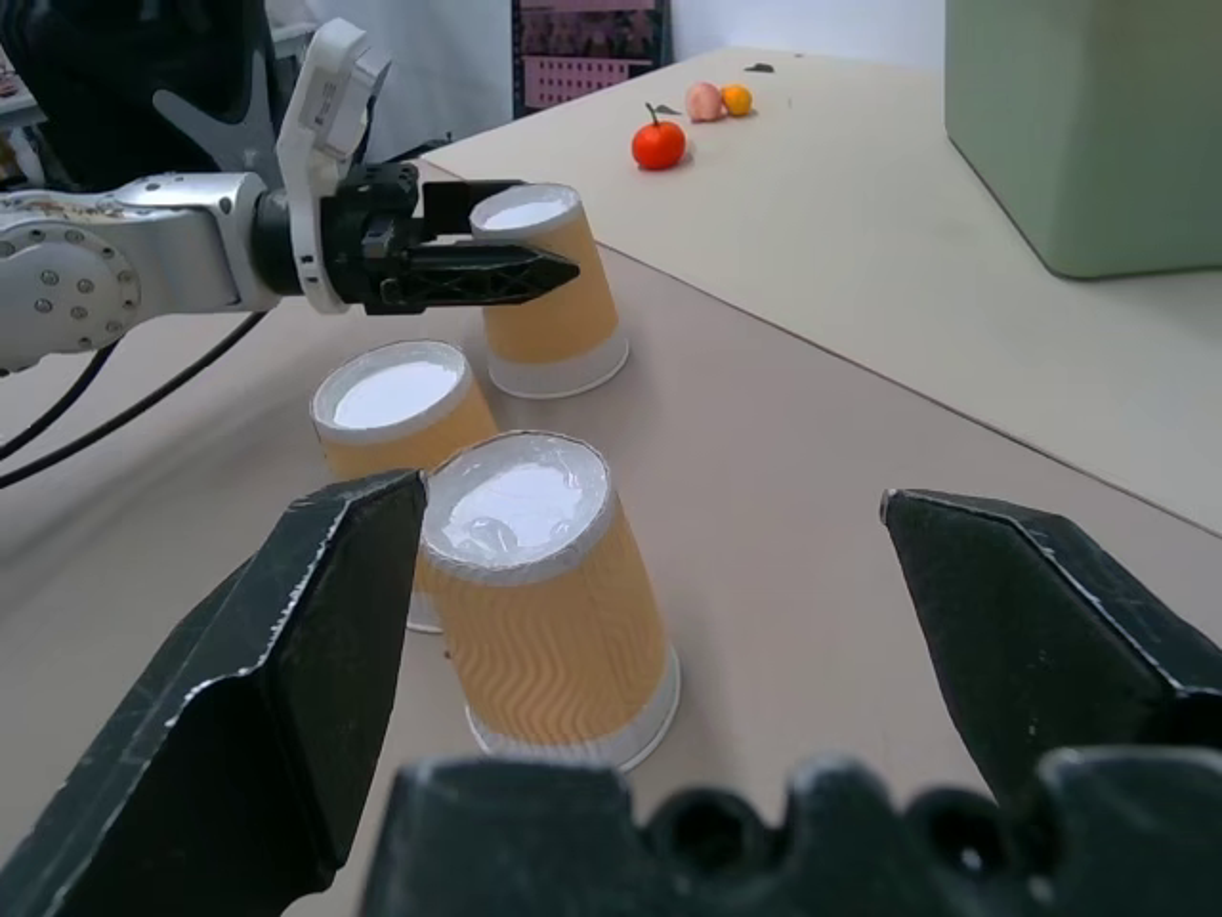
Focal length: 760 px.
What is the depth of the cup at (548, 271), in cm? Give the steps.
Physical size ≈ 10.5 cm
Endpoints: (537, 183), (564, 396)
Apparent size = √((564 - 537)² + (396 - 183)²) = 215 px
Depth = focal length × physical size / apparent size = 760 × 10.5 / 215 = 37.1 cm
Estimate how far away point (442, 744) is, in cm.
24.3
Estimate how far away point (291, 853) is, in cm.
6.5
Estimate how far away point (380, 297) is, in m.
0.336
